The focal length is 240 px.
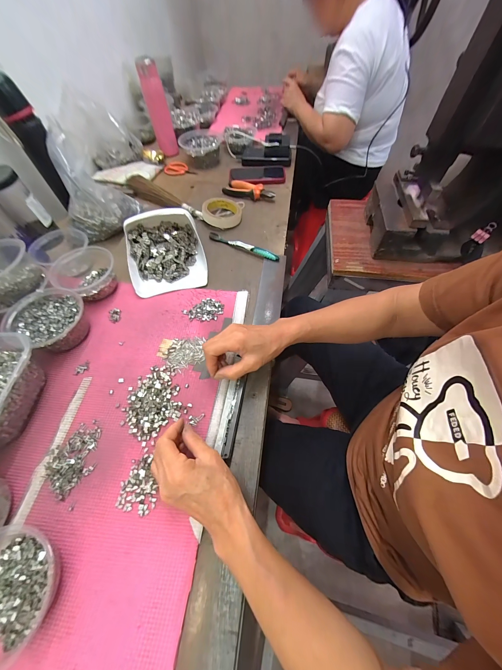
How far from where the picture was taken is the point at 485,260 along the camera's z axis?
0.27 m

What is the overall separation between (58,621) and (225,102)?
5.251 feet

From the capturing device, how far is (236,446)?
0.35 meters

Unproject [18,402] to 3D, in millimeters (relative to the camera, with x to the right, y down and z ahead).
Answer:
(-326, 95, 336)

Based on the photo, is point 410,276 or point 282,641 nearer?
point 282,641

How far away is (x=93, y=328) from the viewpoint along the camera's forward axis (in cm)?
44.3

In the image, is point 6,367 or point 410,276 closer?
point 6,367

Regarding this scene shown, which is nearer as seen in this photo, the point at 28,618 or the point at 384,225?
the point at 28,618

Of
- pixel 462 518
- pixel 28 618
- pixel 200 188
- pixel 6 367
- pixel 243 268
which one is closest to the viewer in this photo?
pixel 462 518

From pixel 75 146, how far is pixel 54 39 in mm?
575

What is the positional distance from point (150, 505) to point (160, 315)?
0.979ft

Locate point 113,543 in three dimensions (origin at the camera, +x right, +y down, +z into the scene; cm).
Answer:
(-16.4, 24.8, 28.4)

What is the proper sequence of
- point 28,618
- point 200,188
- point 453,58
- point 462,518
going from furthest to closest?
point 453,58 → point 200,188 → point 28,618 → point 462,518

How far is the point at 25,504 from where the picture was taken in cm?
30.6

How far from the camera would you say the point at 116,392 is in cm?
37.9

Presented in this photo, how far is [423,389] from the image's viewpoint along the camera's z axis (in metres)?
0.29

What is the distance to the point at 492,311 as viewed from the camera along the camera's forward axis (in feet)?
0.78

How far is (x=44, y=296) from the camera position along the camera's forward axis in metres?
0.42

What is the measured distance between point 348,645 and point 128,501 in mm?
265

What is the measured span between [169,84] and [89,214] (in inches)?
36.03

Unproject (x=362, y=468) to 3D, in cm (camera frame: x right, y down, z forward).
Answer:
(18.7, 22.3, 40.2)

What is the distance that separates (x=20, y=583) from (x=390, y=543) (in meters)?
0.46

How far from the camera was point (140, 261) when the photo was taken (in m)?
0.51
